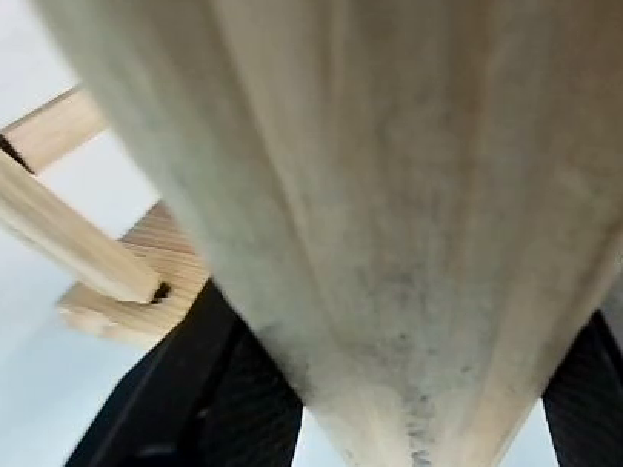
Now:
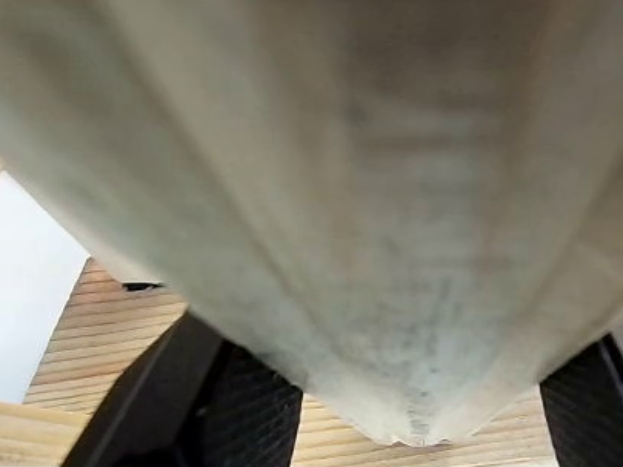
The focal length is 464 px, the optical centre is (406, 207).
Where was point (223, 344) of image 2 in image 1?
on the gripper
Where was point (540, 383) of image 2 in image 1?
on the gripper
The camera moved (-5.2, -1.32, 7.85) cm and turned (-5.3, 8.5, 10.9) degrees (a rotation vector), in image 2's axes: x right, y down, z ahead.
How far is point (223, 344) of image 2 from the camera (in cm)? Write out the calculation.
In image 1: it moves with the camera, so can't triangulate
Depth by eye ≈ 6.4 cm
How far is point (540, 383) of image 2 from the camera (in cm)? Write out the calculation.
In image 1: it moves with the camera, so can't triangulate
Depth by eye ≈ 7.8 cm
